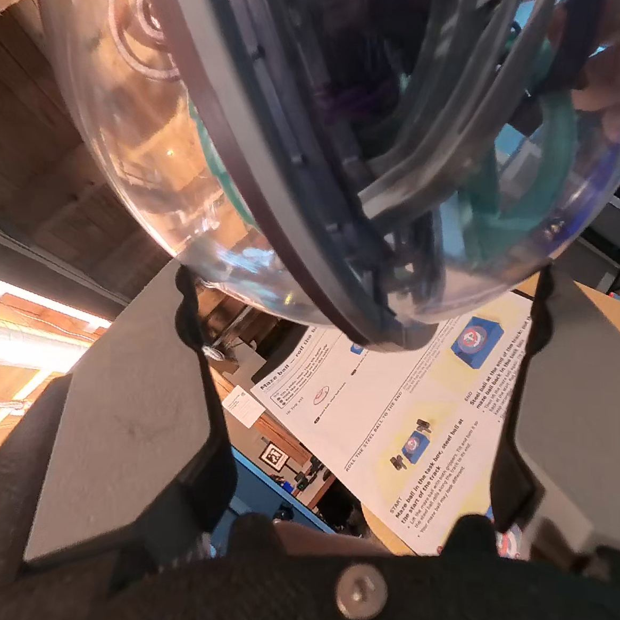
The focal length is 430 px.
distance camera the printed instruction sheet at 408,434
1) 25.5 cm 2) 44.8 cm
2)
camera to point 242,227 distance pls
1) 3.0 cm 2) 15.2 cm 3) 8.8 cm 4) 5.1 cm
3)
Check if point 149,189 is closer to camera than point 372,198.
1) Yes 2) No
2)
What is the true 3D distance from the printed instruction sheet at 408,434 to point 372,198?
1) 41.5 cm 2) 64.6 cm
1)
Which is nearer to us in this shot, point 22,61 or point 320,86?
1) point 320,86 2) point 22,61
1)
What's the camera depth reading for point 126,83?
1) 5.0 cm 2) 13.2 cm 3) 3.1 cm 4) 8.2 cm
4)
Is point 197,160 less than 10 cm from the camera?
1) No 2) Yes
2)
how far apart point 126,83 and point 320,86
1) 3.8 cm 2) 2.5 cm 3) 1.6 cm 4) 5.8 cm
1)
